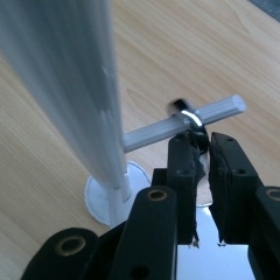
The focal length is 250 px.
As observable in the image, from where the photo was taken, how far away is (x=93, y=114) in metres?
0.067

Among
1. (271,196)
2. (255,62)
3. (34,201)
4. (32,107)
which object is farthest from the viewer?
(255,62)

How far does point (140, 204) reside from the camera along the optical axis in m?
0.067

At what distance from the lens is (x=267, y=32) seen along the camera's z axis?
0.304 meters

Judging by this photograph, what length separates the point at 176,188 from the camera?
0.247 ft

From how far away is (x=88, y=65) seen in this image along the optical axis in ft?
0.169

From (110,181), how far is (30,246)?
13.6cm

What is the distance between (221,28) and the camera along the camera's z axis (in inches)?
11.98

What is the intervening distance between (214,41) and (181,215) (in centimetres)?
27.5

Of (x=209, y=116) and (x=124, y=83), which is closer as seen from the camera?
(x=209, y=116)

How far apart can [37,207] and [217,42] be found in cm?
26.1

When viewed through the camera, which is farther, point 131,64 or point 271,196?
point 131,64

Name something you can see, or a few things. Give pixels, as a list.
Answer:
- metal ring (188, 113)

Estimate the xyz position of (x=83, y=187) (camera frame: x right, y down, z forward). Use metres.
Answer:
(-0.050, 0.043, 0.242)

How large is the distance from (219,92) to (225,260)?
171mm

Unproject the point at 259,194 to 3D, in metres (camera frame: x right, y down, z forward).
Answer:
(0.033, 0.015, 0.067)

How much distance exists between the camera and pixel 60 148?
25.4 centimetres

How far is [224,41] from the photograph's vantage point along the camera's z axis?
0.979 ft
